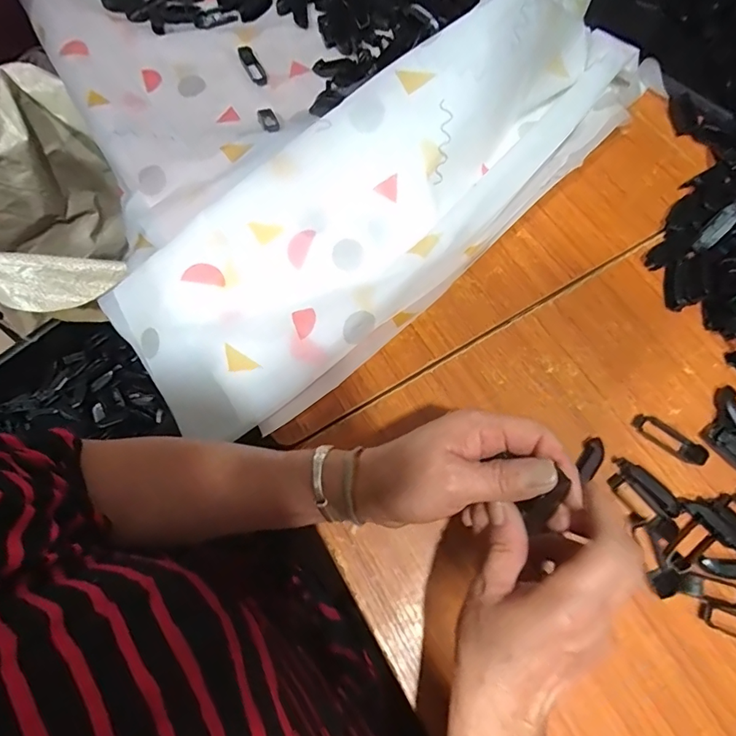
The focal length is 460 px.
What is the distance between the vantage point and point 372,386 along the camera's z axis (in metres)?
0.41

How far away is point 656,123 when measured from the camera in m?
0.49

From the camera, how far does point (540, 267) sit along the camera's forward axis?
0.45 meters

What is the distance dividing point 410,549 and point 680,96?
1.765 feet

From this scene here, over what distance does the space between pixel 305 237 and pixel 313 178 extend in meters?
0.05

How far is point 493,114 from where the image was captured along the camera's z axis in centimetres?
44.1

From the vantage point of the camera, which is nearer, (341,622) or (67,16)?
(341,622)

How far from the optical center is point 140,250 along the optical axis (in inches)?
18.48

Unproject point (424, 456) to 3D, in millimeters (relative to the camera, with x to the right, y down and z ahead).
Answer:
(33, 51, 271)

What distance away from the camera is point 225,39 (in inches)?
21.89

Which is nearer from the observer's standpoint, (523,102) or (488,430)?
(488,430)

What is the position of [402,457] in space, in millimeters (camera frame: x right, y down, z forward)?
(21, 53, 276)

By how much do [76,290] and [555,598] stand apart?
2.048 ft

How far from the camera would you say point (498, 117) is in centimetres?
45.1

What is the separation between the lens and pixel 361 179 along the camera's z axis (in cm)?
42.8

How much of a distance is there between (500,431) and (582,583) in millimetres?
89

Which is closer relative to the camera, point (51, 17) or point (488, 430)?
point (488, 430)

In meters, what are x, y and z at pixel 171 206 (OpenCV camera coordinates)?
(-0.200, -0.164, 0.473)

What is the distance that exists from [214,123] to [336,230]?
8.57 inches

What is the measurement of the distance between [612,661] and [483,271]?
32.8 cm

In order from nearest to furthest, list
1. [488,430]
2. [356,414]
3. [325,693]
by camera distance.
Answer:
[488,430] → [325,693] → [356,414]

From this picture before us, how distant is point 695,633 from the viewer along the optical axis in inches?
13.29

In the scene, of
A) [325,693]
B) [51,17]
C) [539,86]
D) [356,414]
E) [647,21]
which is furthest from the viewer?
[51,17]
